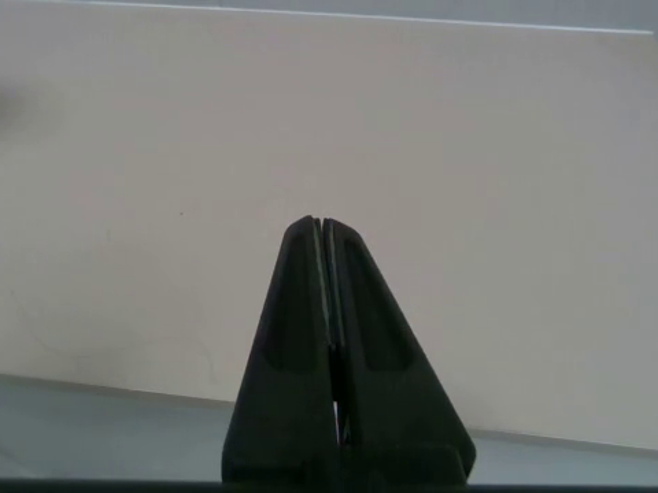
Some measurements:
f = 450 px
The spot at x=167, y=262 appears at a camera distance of 34.6 centimetres.
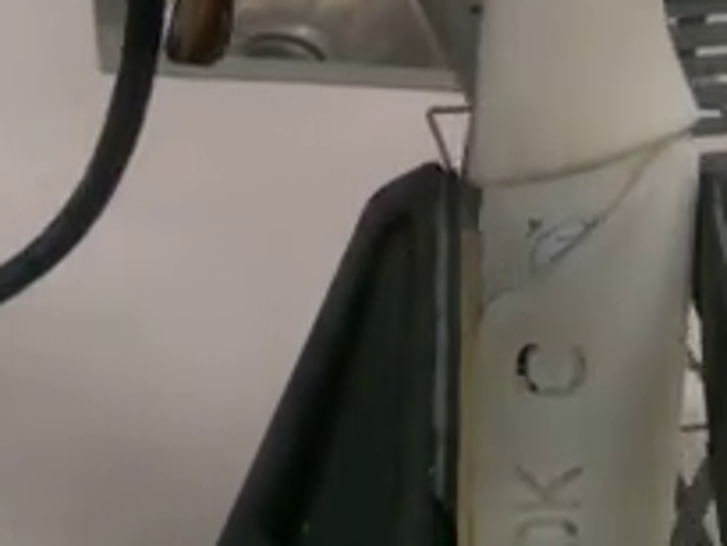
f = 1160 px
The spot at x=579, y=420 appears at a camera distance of 11.1 centimetres.
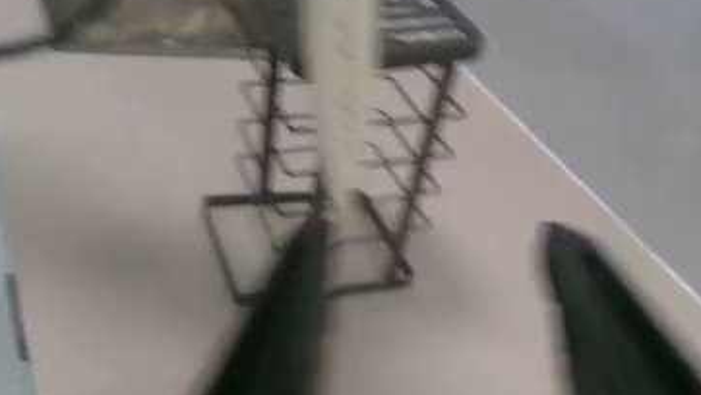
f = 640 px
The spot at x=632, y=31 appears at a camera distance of 63.5 centimetres.
